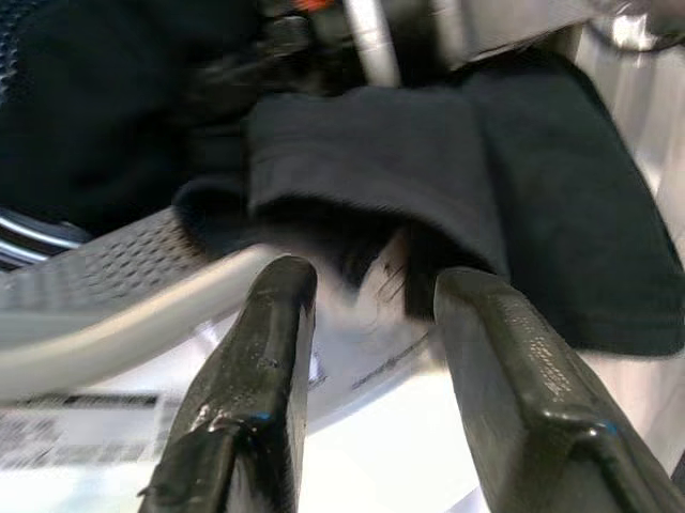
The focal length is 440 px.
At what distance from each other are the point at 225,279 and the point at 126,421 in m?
0.07

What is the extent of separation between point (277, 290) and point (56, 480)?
12.9 centimetres

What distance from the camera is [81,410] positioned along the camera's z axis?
158mm

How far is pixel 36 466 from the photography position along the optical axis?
14.4 cm

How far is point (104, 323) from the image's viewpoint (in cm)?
15.4

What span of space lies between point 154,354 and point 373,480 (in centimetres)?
10.5

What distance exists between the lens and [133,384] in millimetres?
167

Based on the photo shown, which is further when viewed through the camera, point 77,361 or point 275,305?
point 77,361

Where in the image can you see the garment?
[450,192]

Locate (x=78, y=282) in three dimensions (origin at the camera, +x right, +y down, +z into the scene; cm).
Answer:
(-11.0, 1.2, 17.7)

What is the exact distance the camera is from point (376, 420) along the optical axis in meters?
0.20

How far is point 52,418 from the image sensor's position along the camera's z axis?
0.15 m

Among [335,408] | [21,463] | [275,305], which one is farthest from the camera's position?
[335,408]

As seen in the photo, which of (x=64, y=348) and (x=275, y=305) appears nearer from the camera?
(x=275, y=305)

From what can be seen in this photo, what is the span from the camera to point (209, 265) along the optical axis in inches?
6.92

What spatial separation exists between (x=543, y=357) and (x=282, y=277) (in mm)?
48

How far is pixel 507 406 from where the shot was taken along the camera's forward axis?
0.201 feet

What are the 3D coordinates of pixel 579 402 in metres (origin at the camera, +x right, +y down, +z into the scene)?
(0.030, 0.019, 0.056)
